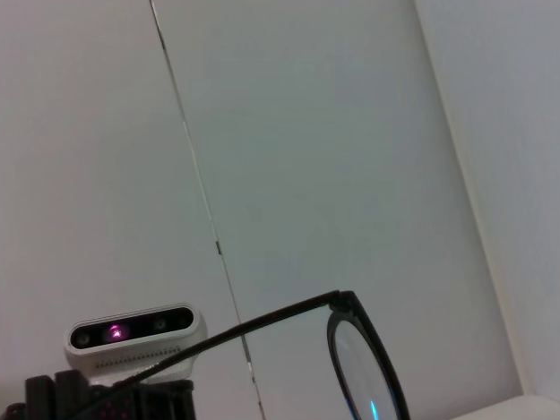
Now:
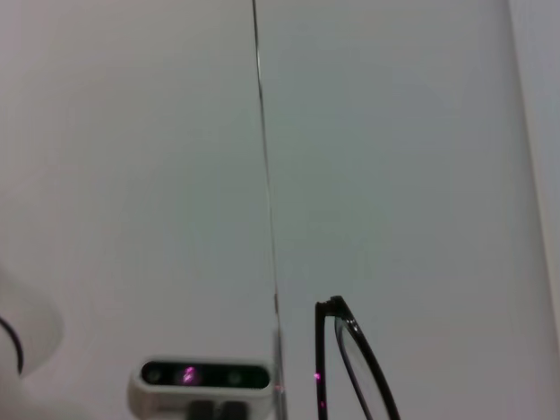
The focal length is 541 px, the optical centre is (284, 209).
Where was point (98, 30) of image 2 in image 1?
out of view
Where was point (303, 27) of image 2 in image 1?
out of view
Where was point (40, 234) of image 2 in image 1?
out of view
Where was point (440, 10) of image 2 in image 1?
out of view
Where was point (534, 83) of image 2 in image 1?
out of view
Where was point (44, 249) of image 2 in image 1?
out of view
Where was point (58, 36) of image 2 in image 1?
out of view
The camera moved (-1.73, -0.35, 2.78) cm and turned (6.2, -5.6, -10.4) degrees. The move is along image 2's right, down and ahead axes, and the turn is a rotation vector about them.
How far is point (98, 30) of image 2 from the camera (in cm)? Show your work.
Same point in image 1: out of view, so can't triangulate
Estimated depth ≈ 68.0 cm
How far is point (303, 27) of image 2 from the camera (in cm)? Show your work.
Same point in image 1: out of view, so can't triangulate
Estimated depth ≈ 69.4 cm
